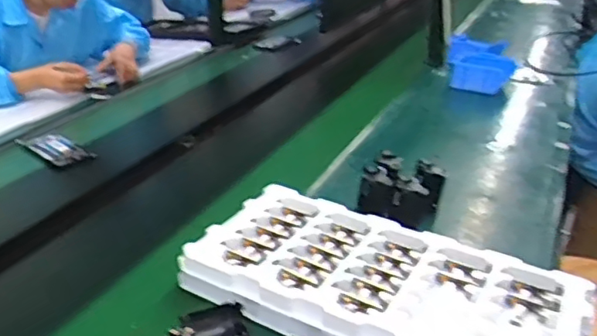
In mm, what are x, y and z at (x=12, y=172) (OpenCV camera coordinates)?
(-537, 7, 1027)

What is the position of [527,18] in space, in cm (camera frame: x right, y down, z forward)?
(78.0, -51.8, 215.4)

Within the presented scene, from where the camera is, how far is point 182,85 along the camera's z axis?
6.045 ft

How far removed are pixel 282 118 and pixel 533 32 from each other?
901 mm

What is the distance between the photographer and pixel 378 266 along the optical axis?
727 mm

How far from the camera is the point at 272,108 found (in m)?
2.089

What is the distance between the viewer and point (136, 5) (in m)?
2.117

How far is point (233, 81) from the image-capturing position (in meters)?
2.070

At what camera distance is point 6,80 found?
53.15 inches

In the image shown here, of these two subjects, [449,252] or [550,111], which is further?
[550,111]

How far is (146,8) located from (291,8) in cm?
66.7

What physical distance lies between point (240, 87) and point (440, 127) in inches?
34.23

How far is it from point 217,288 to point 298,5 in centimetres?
213.0

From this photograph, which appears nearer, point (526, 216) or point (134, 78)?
point (526, 216)

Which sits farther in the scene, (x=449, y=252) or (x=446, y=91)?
(x=446, y=91)

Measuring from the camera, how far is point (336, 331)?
24.13 inches

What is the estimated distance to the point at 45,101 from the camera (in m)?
1.394

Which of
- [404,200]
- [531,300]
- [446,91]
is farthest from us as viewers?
[446,91]

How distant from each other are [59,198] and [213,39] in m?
0.991

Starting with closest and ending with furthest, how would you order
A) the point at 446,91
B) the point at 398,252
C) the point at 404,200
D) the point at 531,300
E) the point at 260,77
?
the point at 531,300 → the point at 398,252 → the point at 404,200 → the point at 446,91 → the point at 260,77

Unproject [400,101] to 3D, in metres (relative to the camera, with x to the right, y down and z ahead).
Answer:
(0.238, -0.159, 1.434)

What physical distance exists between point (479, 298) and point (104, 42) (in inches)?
56.95

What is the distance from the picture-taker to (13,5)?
1413 mm
